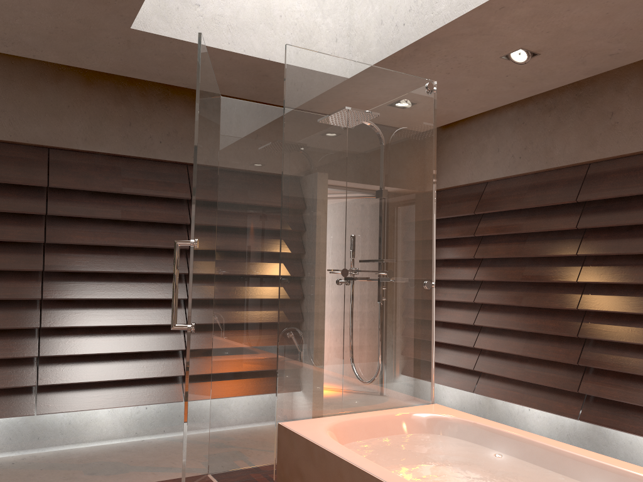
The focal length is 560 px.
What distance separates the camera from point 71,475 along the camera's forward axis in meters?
3.12

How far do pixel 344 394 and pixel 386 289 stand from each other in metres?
0.55

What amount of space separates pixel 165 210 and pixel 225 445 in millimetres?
1812

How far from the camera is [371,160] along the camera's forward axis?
2.75 meters

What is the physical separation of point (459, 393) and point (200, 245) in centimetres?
335

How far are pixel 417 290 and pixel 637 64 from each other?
89.7 inches

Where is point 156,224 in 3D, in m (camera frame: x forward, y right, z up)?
(4.18, -1.24, 0.12)

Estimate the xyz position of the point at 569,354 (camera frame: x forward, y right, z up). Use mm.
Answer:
(3935, 1755, -805)

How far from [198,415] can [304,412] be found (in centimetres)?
56

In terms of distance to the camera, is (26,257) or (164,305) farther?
(164,305)

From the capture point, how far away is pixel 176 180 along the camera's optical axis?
4.26 metres

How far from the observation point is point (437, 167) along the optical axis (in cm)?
533

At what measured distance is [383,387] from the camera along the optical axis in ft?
8.95

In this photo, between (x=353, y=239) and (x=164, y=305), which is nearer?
(x=353, y=239)

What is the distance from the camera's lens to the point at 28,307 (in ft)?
12.2

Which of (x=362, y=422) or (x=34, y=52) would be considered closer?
(x=362, y=422)

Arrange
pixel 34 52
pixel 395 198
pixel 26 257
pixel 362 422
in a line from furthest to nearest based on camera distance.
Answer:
pixel 26 257
pixel 34 52
pixel 395 198
pixel 362 422

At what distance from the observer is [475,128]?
4927 millimetres

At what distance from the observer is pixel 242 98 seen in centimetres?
456

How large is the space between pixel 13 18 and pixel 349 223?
7.05ft

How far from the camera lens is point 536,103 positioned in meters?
4.36

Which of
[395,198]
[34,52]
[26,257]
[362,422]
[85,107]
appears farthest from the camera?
[85,107]

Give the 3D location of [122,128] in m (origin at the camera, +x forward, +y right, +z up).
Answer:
(4.08, -1.46, 0.82)
